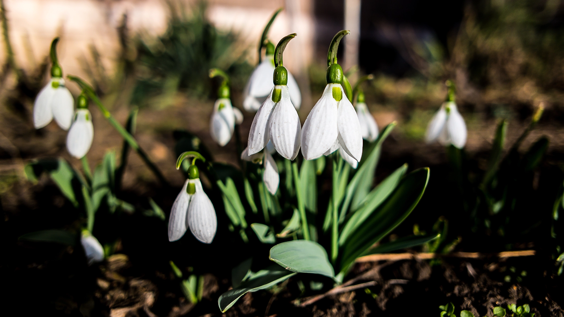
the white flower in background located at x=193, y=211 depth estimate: 13.1 cm
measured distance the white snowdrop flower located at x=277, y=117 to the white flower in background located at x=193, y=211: 4.9 cm
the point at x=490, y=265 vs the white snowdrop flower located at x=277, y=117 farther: the point at x=490, y=265
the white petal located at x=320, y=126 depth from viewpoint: 11.0 cm
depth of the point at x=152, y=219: 17.4 cm
